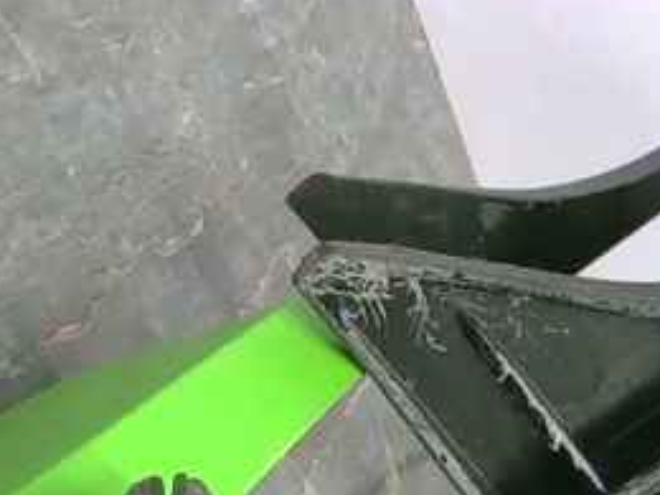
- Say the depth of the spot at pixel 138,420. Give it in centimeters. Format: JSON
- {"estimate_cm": 16.6}
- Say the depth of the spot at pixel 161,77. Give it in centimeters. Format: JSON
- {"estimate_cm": 37.2}
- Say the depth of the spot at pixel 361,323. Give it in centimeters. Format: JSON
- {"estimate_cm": 22.1}
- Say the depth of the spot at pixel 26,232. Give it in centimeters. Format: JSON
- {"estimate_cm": 27.8}
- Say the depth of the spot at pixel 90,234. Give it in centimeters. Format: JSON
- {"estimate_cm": 30.4}
